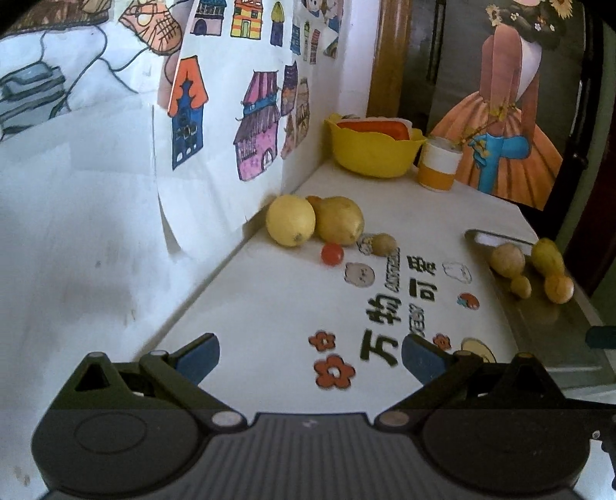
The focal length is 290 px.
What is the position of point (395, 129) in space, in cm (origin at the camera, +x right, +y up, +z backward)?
(16.0, 26.0, -47.8)

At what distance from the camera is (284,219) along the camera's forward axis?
29.9 centimetres

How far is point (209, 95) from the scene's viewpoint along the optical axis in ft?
0.585

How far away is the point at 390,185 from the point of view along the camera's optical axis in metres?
0.524

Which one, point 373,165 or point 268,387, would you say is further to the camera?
point 373,165

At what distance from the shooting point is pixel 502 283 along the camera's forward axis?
311 mm

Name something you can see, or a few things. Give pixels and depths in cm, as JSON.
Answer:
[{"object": "metal tray", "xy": [539, 330], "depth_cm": 24.6}, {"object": "tan pear-like fruit", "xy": [340, 220], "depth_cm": 31.0}, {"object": "white-and-orange cup", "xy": [438, 164], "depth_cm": 50.5}, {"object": "small red tomato", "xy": [332, 254], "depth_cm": 30.0}, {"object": "yellow lemon", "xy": [290, 220], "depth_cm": 29.9}, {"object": "yellow bowl", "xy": [371, 151], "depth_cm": 47.9}]

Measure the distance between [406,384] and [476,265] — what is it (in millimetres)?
226

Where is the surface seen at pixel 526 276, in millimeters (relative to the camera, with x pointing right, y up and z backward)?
(314, -14, -328)

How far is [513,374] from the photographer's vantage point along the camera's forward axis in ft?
0.235

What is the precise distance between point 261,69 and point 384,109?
48.2cm

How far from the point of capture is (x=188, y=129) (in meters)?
0.175

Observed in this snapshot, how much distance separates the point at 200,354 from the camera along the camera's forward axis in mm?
117

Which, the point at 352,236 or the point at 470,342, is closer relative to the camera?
the point at 470,342

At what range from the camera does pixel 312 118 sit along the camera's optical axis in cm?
43.7

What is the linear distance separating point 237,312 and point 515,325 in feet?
0.958

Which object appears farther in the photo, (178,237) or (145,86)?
(178,237)

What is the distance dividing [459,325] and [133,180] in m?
0.300
